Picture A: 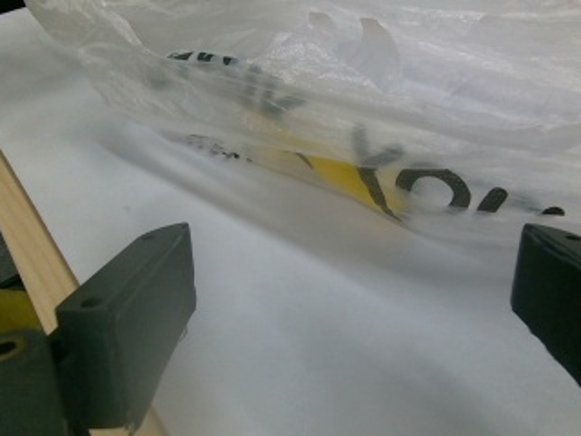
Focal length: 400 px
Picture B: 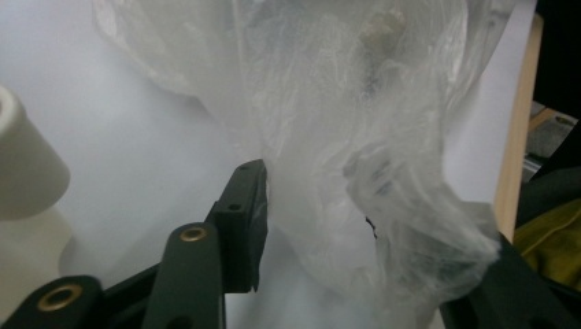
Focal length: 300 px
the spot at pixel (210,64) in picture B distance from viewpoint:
16.7 cm.
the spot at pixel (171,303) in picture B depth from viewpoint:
5.1 cm.
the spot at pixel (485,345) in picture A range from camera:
13.4 cm.
